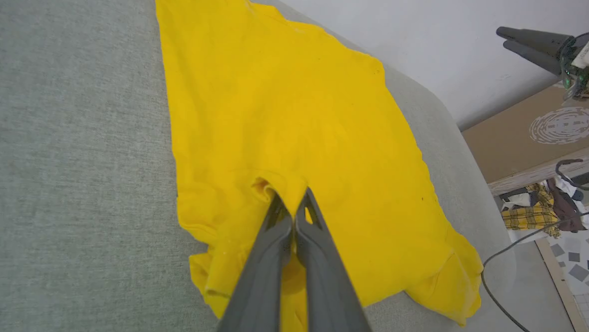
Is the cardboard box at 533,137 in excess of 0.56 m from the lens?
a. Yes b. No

a.

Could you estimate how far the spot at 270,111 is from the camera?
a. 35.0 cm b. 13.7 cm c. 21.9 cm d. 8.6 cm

c.

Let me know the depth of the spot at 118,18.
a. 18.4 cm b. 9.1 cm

a.

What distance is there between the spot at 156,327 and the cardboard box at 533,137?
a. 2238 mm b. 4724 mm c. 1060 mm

c.

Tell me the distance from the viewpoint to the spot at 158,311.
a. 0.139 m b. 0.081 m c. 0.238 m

a.

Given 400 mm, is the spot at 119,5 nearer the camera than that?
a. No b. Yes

b.

